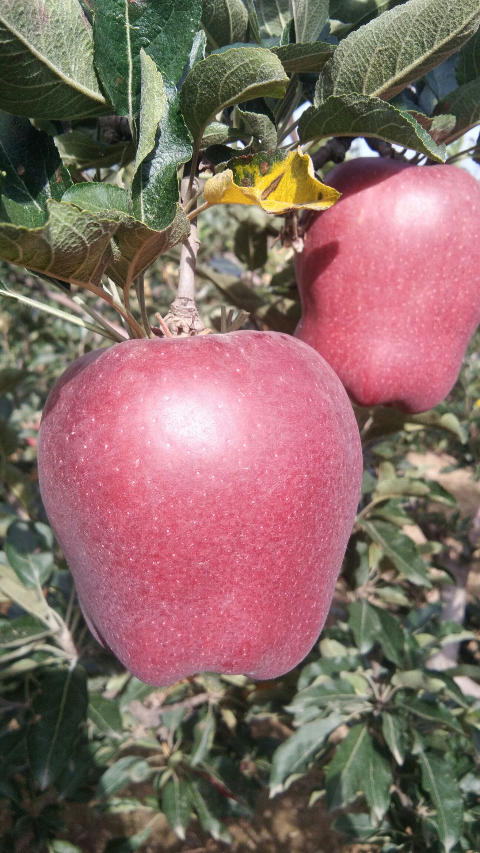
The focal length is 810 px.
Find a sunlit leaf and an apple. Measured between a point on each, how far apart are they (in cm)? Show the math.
Sunlit leaf: pixel (366, 124), depth ≈ 22.2 cm
Apple: pixel (202, 497), depth ≈ 21.2 cm
Gap in the image plane ≈ 11.1 cm
Depth gap = 22.2 − 21.2 = 1.0 cm
Total distance = √(gap in the image plane² + depth gap²) = √(11.1² + 1.0²) = 11.1 cm
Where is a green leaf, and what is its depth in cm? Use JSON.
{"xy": [162, 167], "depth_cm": 20.1}
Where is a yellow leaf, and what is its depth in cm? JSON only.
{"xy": [270, 183], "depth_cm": 20.6}
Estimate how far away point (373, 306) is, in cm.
27.9
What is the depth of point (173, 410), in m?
0.211
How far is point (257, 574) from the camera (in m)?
0.224
